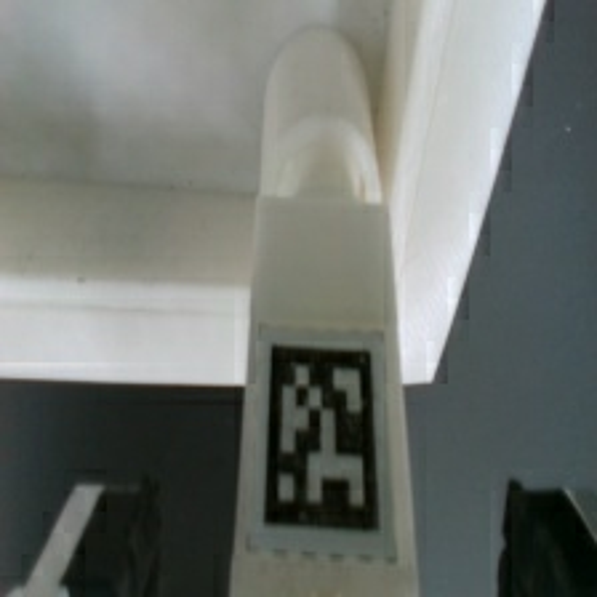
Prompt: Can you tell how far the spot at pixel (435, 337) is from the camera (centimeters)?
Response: about 14.4 centimeters

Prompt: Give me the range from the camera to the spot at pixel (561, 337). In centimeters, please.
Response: about 19.2 centimeters

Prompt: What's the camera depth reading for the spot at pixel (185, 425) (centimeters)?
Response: about 20.7 centimeters

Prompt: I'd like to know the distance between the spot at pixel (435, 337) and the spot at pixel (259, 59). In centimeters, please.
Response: about 7.8 centimeters

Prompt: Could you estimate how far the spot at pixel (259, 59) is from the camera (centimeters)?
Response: about 12.7 centimeters

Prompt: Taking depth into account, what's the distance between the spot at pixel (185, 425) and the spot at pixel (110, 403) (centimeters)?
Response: about 3.4 centimeters

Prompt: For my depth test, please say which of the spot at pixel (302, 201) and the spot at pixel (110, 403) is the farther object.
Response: the spot at pixel (110, 403)

